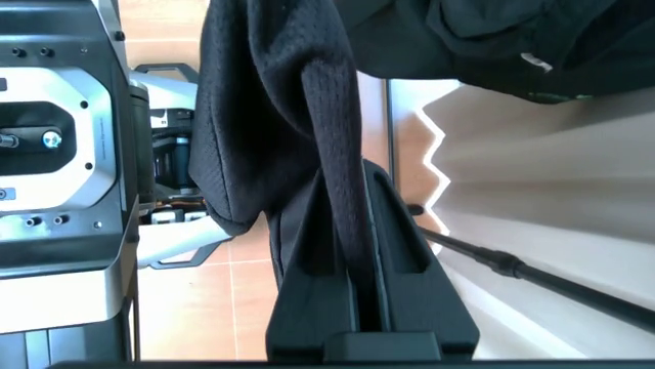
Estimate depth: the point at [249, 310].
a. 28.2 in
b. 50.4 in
b. 50.4 in
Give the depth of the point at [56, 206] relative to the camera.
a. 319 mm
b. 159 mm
a. 319 mm
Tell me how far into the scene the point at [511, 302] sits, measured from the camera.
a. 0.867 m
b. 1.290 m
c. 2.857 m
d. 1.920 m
a. 0.867 m
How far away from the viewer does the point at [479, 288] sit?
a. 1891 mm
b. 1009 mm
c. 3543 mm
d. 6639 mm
b. 1009 mm
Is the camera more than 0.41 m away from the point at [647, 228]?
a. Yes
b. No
a. Yes
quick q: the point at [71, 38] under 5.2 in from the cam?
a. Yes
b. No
b. No
